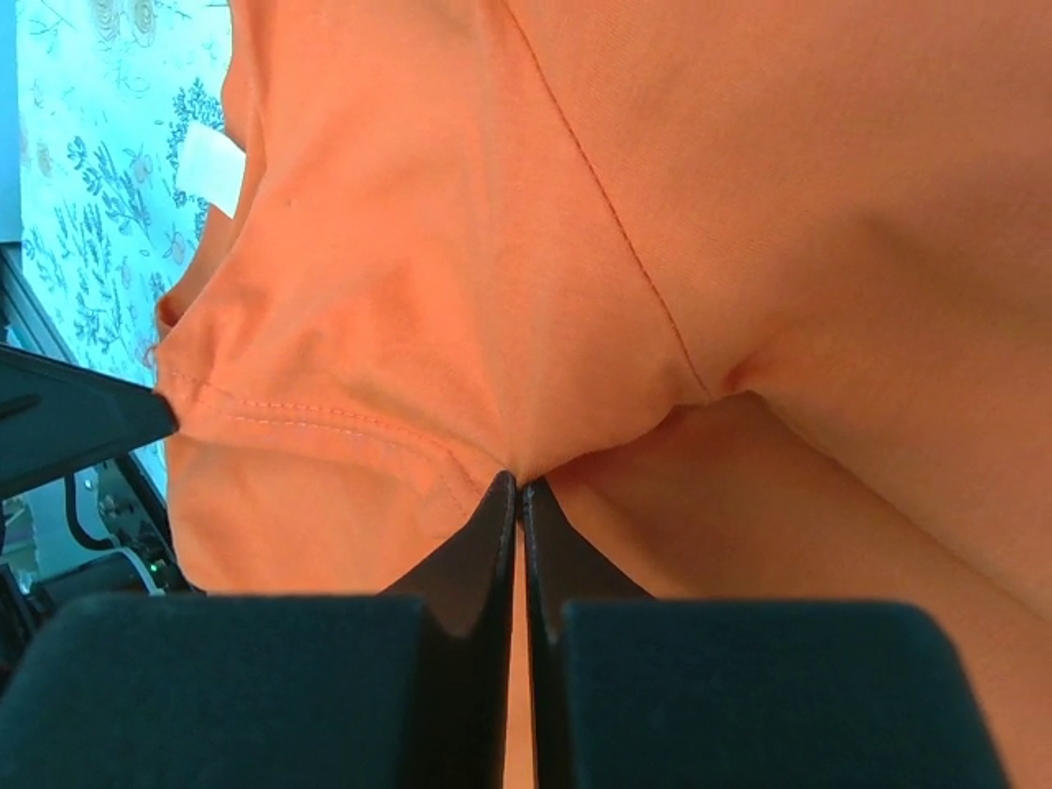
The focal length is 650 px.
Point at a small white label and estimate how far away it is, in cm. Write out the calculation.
Position in the image: (209, 173)
Edges: (204, 198), (221, 134)
Size in pixels = sqrt((221 - 204)^2 + (198 - 134)^2) = 66 px
Real size ≈ 2.6 cm
Depth = focal length * real size / size in pixels = 650 * 2.6 / 66 = 25.6 cm
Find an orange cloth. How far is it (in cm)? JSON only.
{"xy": [696, 262], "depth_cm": 11.9}
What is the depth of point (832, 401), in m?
0.112
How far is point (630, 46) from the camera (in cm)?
11.9
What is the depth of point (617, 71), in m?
0.121
